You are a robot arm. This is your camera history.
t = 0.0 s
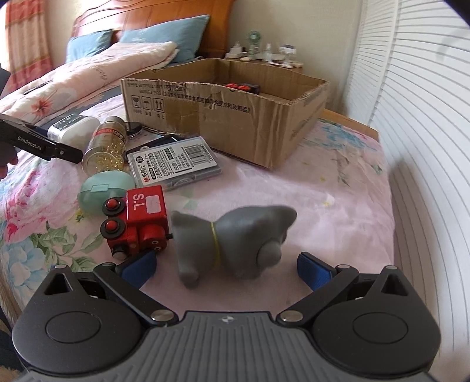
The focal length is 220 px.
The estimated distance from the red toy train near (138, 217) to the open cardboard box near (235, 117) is 132 millimetres.
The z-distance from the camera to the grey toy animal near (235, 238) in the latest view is 116 millimetres.
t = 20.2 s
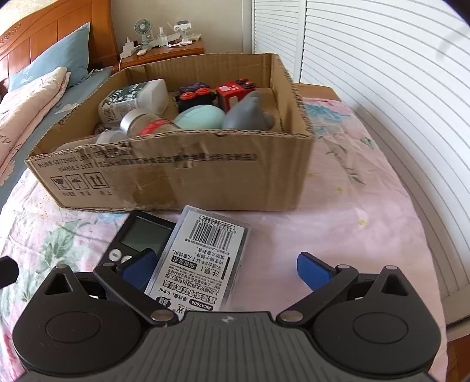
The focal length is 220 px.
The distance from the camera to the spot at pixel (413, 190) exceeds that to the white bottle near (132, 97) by 57 millimetres.
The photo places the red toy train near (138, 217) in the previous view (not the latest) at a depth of 140 millimetres.
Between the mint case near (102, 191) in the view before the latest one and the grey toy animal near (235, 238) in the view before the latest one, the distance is 125 millimetres.
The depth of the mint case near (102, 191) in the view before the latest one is 166 millimetres.
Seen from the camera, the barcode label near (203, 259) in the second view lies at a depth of 144 millimetres.
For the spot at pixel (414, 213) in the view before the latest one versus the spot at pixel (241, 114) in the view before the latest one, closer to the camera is the spot at pixel (241, 114) in the view before the latest one.
